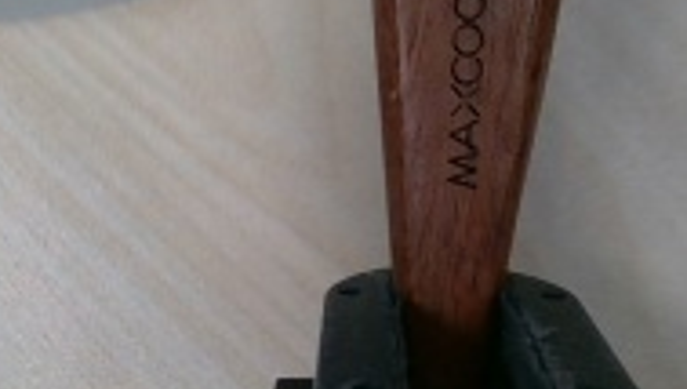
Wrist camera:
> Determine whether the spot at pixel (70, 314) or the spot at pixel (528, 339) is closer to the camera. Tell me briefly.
Closer: the spot at pixel (528, 339)
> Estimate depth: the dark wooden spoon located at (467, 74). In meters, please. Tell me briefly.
0.087 m from the camera.
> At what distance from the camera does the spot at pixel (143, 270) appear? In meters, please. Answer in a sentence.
I'd say 0.134 m.
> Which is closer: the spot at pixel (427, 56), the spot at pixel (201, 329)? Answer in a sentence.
The spot at pixel (427, 56) is nearer.
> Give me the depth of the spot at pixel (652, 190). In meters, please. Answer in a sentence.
That's 0.128 m.
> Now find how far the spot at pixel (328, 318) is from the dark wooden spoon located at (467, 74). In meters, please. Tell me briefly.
About 0.031 m, straight-line.
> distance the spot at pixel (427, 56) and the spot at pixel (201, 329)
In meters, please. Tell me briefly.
Best guess: 0.067 m.
